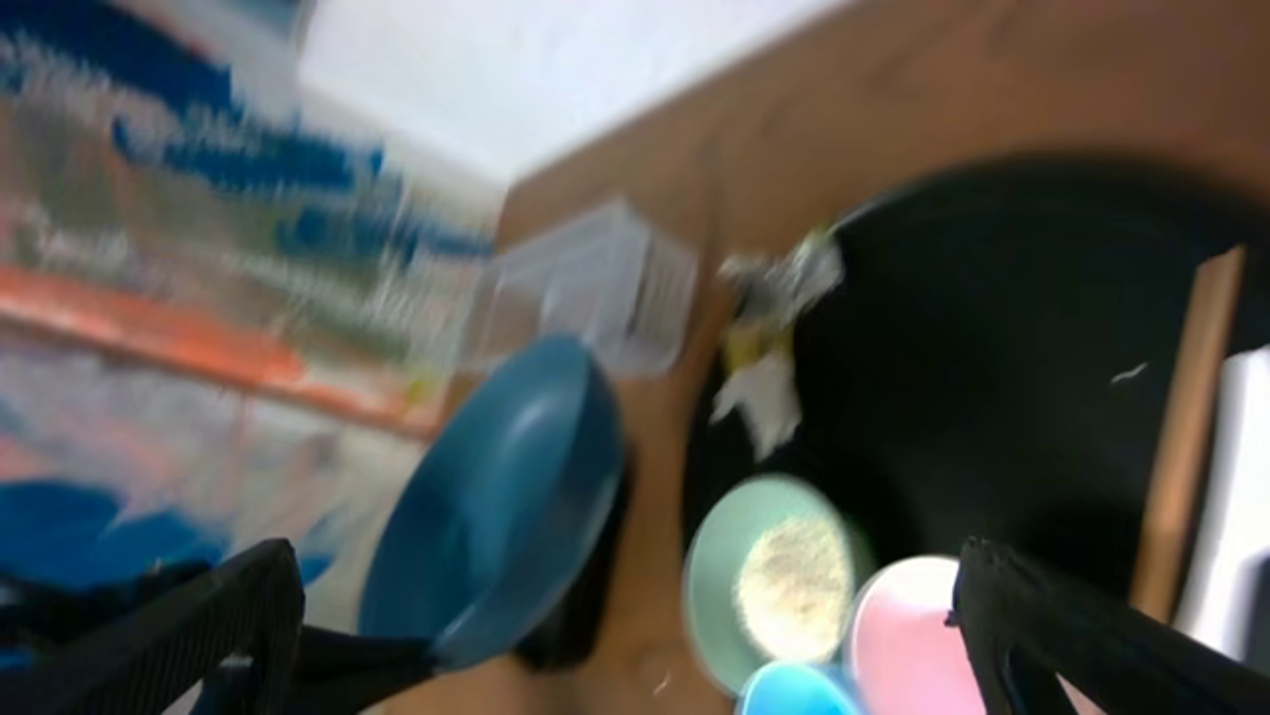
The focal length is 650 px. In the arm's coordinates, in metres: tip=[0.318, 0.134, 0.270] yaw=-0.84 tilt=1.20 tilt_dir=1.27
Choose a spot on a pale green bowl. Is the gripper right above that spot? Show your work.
Pale green bowl: at (774, 497)
Where the gripper would land: (1219, 663)
Offset right in the picture ~ -0.172 m
Offset up in the picture ~ 0.095 m
Picture right, in the arm's axes = (cos(yaw), sin(yaw)) = (cos(-0.84), sin(-0.84)) = (0.667, -0.745)
Picture up, in the arm's axes = (-sin(yaw), cos(yaw)) = (0.745, 0.667)
Move = offset right * picture right + offset up * picture up = -0.172 * (0.667, -0.745) + 0.095 * (0.745, 0.667) = (-0.044, 0.192) m
Goal = tip + move = (0.318, 0.134) + (-0.044, 0.192) = (0.274, 0.326) m
Length of the move = sqrt((-0.044)**2 + 0.192**2) = 0.197 m
Lined up (within 0.02 m)? 0.197 >= 0.02, so no
